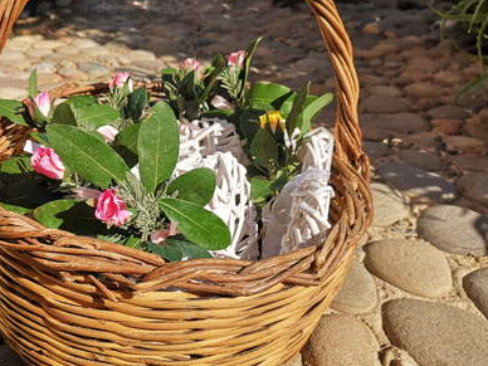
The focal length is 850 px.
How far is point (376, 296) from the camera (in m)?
0.81
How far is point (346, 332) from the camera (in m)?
0.74
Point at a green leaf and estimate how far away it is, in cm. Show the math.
Position in the image: (157, 146)
Opposite edges: (152, 191), (162, 102)
Span in the image = √((162 − 152)² + (191 − 102)²) = 90 px
Actual span ≈ 6.8 cm
Distance = focal length × actual span ÷ span in the image = 850 × 6.8 ÷ 90 = 64.2 cm
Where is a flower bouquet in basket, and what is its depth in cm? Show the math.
Position in the image: (175, 162)
Opposite edges: (1, 162), (328, 167)
Span in the image = √((328 − 1)² + (167 − 162)²) = 327 px
Actual span ≈ 26.6 cm
Distance = focal length × actual span ÷ span in the image = 850 × 26.6 ÷ 327 = 69.1 cm
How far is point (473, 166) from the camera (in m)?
1.07
